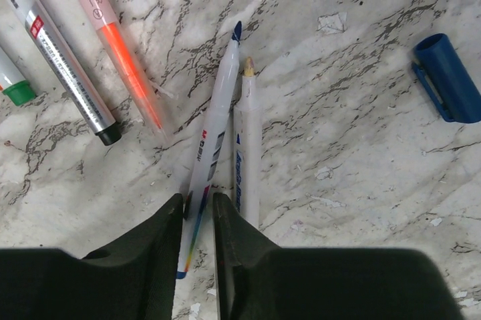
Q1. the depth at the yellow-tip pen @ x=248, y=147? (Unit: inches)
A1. roughly 5.1 in

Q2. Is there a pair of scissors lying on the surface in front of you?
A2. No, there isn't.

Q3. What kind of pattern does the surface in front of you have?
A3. Marble-like dark veins

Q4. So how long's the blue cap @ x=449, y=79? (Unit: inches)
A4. roughly 1.6 in

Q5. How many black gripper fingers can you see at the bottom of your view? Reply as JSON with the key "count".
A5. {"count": 2}

